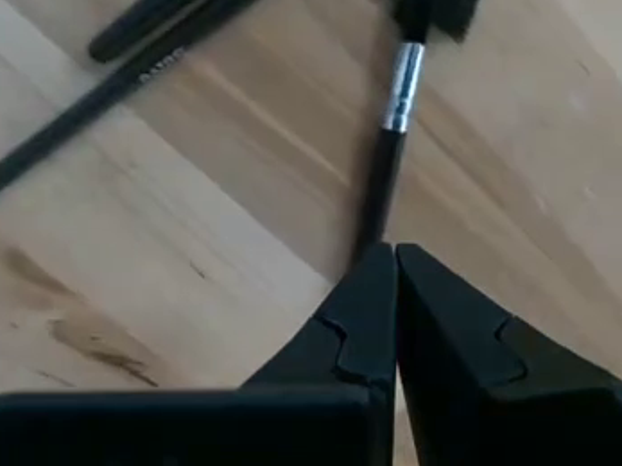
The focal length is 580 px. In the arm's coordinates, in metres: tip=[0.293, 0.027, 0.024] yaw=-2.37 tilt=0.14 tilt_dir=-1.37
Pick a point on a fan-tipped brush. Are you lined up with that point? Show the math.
Fan-tipped brush: pixel (411, 42)
Going straight down, the gripper lands at: (377, 205)
Offset right in the picture ≈ 0.007 m
Offset up in the picture ≈ 0.039 m
Picture right, in the arm's axes = (cos(yaw), sin(yaw)) = (cos(-2.37), sin(-2.37)) = (-0.717, -0.697)
Picture up, in the arm's axes = (-sin(yaw), cos(yaw)) = (0.697, -0.717)
Move = offset right * picture right + offset up * picture up = 0.007 * (-0.717, -0.697) + 0.039 * (0.697, -0.717) = (0.022, -0.033) m
Target = tip + move = (0.293, 0.027) + (0.022, -0.033) = (0.315, -0.006) m
Length of the move = sqrt(0.022^2 + (-0.033)^2) = 0.040 m
Lined up (within 0.02 m)? 0.040 >= 0.02, so no
